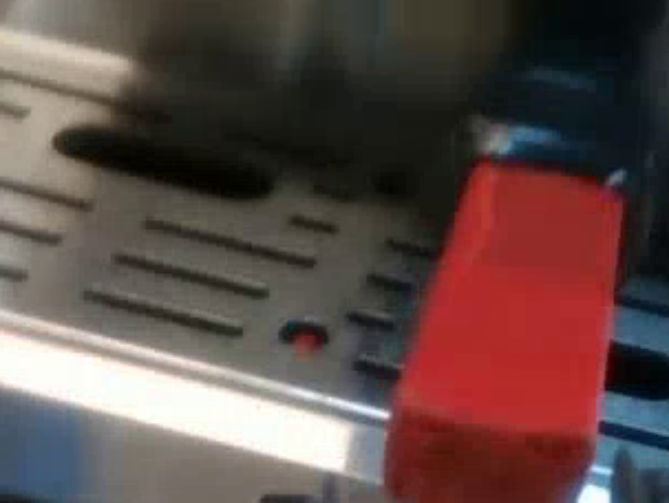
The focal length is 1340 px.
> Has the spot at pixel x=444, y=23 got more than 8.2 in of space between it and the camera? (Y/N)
Y
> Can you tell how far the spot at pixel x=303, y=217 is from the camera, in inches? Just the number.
13.4
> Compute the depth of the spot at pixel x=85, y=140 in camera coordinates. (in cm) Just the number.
36.4
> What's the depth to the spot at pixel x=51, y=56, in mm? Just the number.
387
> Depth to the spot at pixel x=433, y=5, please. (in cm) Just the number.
34.0
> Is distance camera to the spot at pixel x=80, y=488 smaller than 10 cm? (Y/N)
N
